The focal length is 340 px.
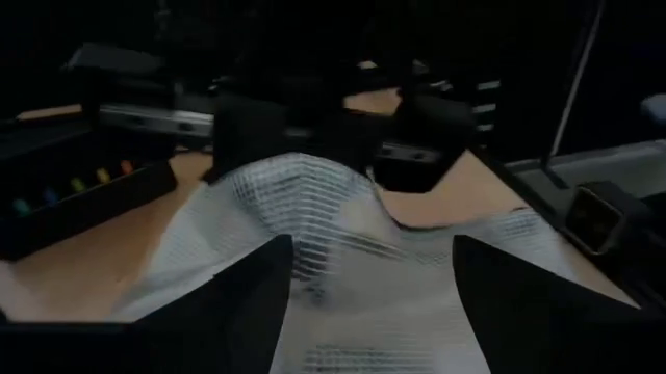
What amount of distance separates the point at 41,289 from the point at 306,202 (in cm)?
31.2

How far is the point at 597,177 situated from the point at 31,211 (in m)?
2.267

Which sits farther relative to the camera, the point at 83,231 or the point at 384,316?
the point at 83,231

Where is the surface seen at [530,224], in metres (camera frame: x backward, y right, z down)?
(-0.313, 0.182, 0.033)

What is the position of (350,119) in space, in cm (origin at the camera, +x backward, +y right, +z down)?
(-15.5, 0.7, -3.2)

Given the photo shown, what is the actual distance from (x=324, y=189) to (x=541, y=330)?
0.316 feet

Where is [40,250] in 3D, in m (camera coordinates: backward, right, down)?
(-0.343, -0.304, 0.063)

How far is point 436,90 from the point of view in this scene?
65.3 centimetres

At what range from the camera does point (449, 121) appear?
0.172 meters

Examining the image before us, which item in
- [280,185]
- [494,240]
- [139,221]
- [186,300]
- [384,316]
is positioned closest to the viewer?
[186,300]

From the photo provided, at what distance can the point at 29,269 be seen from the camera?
1.062 feet

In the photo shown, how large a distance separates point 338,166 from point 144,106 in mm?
90

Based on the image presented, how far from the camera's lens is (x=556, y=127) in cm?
178.0

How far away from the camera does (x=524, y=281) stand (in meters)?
0.070

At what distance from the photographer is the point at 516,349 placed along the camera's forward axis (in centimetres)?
7.1

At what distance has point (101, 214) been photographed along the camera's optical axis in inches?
14.46

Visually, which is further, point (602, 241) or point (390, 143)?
point (602, 241)

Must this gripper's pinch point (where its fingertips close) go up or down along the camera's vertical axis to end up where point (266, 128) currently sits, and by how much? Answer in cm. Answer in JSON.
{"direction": "up", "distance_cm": 4.5}

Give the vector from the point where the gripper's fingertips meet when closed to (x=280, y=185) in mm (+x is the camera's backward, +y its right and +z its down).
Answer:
(-30, -33, -21)

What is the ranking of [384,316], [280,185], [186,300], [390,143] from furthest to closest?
[384,316]
[390,143]
[280,185]
[186,300]

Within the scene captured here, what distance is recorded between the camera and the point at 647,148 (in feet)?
6.445

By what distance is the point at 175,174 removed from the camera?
44.1 centimetres

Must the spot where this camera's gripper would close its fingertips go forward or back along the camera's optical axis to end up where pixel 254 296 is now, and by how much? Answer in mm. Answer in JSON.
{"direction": "back", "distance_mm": 42}

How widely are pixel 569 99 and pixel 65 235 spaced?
6.711 ft

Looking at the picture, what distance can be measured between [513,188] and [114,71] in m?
0.363

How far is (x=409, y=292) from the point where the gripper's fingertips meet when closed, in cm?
16.6
